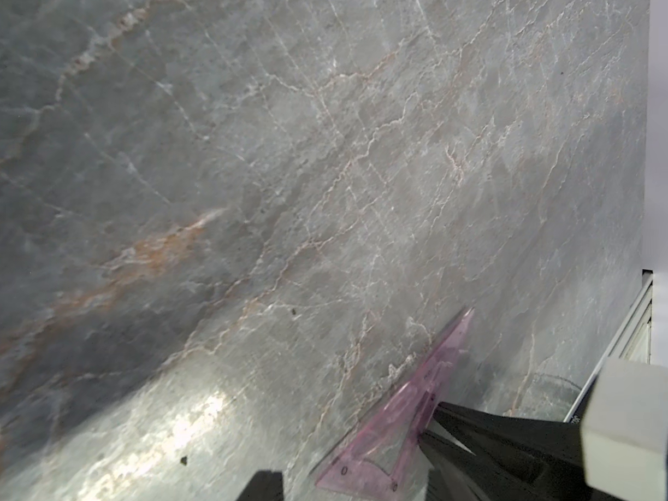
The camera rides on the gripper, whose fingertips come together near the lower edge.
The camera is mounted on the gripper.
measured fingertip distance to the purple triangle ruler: 90 mm
